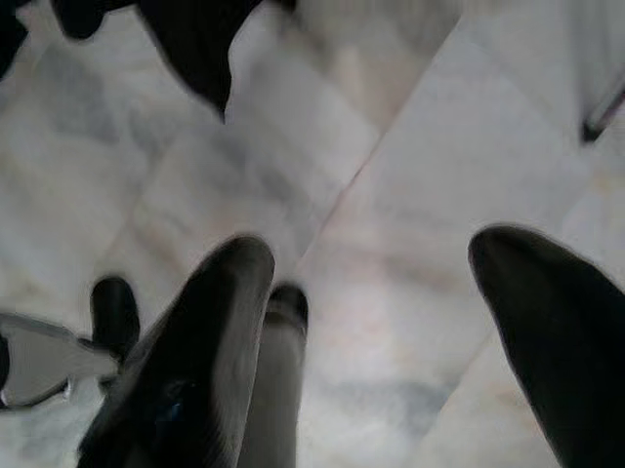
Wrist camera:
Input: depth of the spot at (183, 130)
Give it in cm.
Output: 61.8 cm
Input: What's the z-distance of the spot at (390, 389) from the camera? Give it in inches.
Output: 24.9 in
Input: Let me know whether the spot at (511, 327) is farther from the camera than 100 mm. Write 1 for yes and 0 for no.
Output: 0
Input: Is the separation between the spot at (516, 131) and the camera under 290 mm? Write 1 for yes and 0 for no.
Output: 0
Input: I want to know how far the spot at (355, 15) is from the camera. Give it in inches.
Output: 24.3 in
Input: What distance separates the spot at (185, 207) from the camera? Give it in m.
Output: 0.623 m
